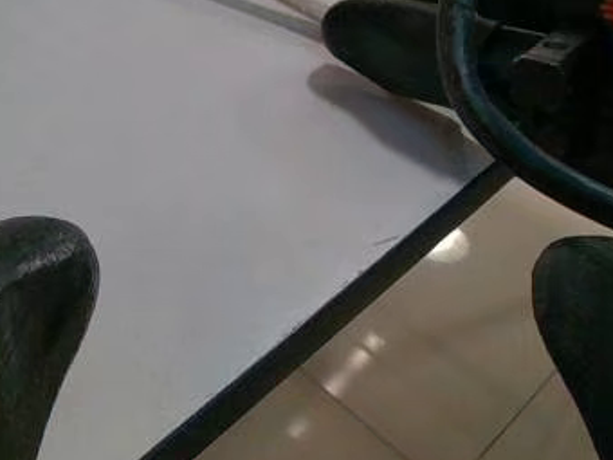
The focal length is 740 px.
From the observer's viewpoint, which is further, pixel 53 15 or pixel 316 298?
pixel 53 15

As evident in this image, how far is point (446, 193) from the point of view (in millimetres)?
202

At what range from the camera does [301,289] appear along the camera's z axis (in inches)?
7.08

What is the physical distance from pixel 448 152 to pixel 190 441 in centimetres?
11.0

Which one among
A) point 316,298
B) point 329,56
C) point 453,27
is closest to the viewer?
point 453,27

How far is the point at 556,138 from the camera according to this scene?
0.185m

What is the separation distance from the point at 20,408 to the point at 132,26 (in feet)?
0.658

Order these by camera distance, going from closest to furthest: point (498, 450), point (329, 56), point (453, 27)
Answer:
point (453, 27)
point (329, 56)
point (498, 450)

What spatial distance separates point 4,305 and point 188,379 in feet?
0.294

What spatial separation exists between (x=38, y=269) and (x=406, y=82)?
0.162 metres

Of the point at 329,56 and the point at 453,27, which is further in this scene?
the point at 329,56

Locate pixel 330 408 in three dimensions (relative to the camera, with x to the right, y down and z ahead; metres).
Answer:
(0.029, 0.220, 0.930)

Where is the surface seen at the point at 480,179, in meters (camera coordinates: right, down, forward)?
(0.047, -0.014, 0.205)

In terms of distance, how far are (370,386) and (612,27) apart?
811 millimetres

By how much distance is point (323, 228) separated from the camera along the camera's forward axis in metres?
0.194

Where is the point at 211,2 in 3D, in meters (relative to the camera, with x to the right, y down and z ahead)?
(-0.035, -0.084, 0.267)

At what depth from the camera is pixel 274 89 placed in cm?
23.4

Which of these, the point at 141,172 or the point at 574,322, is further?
the point at 141,172

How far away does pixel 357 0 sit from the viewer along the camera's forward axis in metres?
0.234

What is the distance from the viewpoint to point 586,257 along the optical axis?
0.307 feet

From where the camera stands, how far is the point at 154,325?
0.169m

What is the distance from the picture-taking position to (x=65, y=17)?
0.841 feet

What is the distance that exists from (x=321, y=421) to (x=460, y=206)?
75.9 centimetres
